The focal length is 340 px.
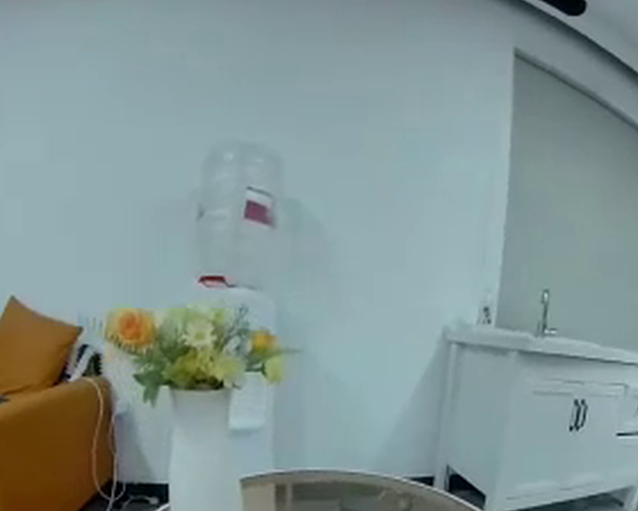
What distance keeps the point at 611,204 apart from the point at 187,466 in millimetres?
2558

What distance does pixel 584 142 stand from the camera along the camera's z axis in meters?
1.851

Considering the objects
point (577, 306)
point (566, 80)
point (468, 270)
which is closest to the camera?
point (468, 270)

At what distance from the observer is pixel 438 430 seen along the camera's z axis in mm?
1325

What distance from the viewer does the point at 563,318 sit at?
1625 mm

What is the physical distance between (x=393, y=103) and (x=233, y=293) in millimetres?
1079

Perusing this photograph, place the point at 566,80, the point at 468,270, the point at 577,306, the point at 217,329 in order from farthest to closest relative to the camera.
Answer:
the point at 566,80 > the point at 577,306 > the point at 468,270 > the point at 217,329

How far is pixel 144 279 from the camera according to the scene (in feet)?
4.442

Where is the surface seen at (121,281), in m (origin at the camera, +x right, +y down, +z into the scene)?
(-0.761, 0.060, 1.346)

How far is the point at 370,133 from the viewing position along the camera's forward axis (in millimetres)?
1534

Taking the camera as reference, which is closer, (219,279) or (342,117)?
(219,279)

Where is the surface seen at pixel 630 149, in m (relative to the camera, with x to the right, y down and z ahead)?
(2.062, -0.951, 1.935)

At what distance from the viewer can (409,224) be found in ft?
4.860

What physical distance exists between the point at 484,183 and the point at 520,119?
1.951 feet

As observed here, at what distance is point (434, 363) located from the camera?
4.538 ft

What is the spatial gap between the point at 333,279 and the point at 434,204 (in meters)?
0.553

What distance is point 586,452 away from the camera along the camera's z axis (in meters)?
0.904

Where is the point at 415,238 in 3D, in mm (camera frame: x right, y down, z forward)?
(402, -85, 1475)

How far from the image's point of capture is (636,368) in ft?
3.240

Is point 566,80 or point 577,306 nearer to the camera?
point 577,306

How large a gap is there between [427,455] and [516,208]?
134.7 cm

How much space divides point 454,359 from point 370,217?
0.689 metres

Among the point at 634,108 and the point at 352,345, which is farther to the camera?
the point at 634,108
